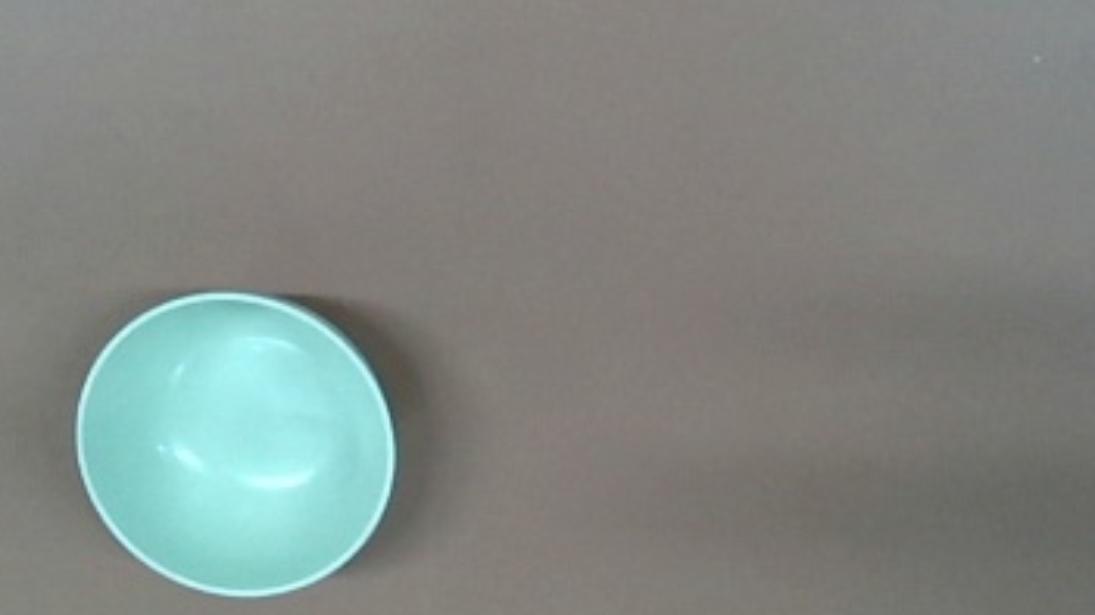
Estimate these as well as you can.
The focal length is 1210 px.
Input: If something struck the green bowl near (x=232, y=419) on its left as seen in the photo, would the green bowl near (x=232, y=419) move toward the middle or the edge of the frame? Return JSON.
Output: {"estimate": "the middle"}
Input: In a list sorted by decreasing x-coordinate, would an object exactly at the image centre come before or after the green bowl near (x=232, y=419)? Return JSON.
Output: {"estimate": "before"}
